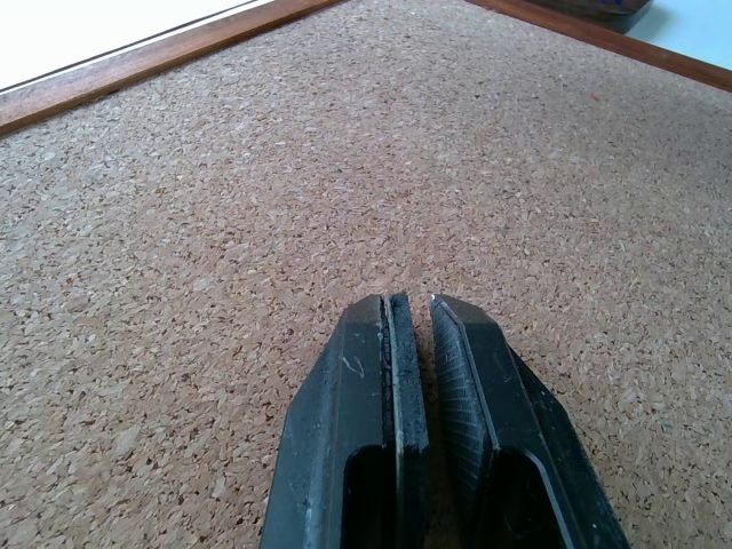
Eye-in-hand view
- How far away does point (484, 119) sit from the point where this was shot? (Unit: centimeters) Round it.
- Roughly 17 centimeters.
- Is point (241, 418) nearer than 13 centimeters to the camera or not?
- yes
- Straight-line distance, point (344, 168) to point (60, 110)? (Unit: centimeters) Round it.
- Around 10 centimeters.
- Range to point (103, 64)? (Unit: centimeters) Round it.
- The camera is 17 centimeters from point (103, 64).
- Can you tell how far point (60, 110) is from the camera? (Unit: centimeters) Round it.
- Maybe 15 centimeters.
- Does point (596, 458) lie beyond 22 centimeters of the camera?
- no
